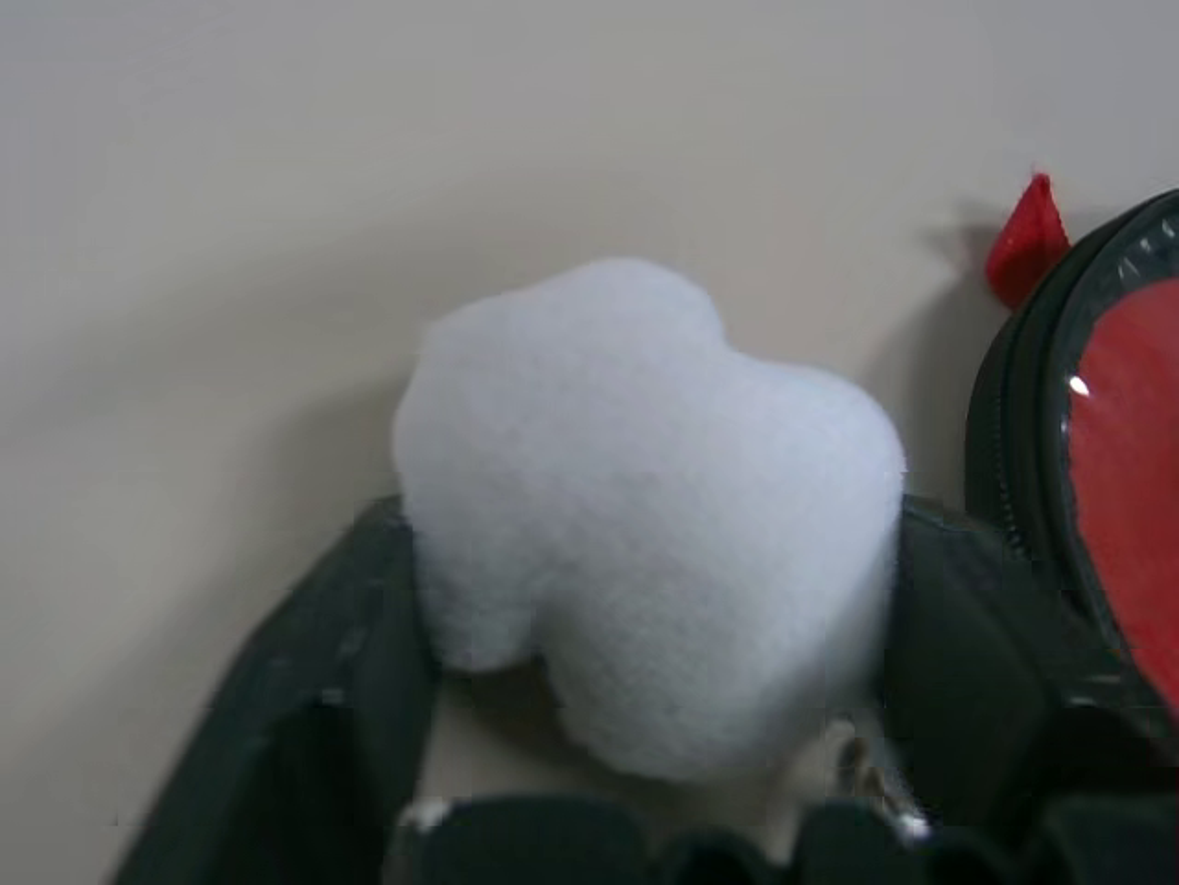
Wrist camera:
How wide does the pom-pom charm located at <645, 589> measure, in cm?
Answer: 4.3 cm
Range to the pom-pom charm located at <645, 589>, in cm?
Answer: 7.5 cm
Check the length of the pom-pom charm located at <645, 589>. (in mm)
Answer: 63 mm
